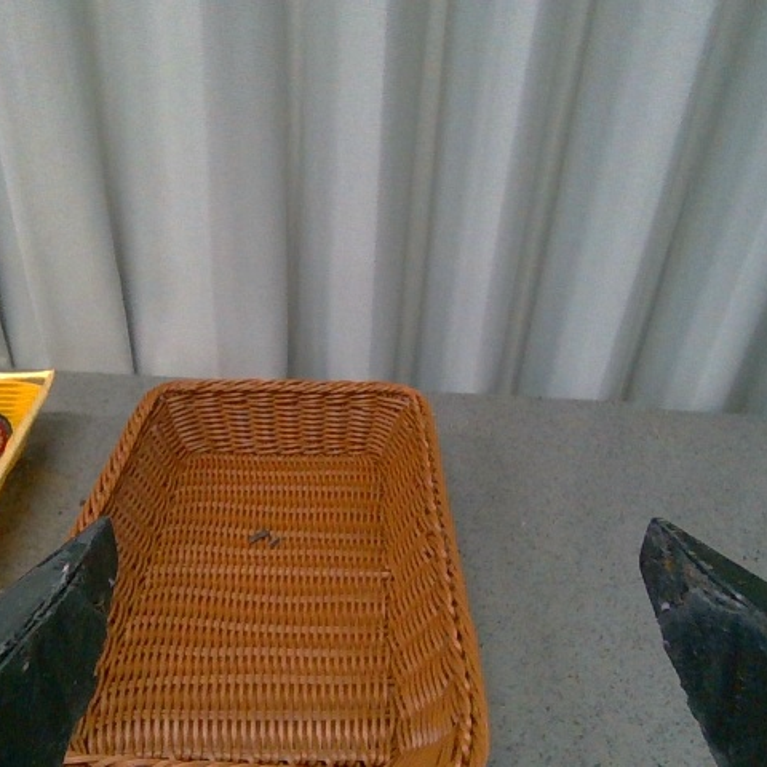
Q1. what's the side-to-side gap from the fingers to the brown basket at (267, 625)
(in m) Leave out the unit. Count right as positive.
A1. -0.038

Q2. Please report the distance between the lens and the brown basket at (267, 625). (in m) Leave out the unit.
A2. 0.407

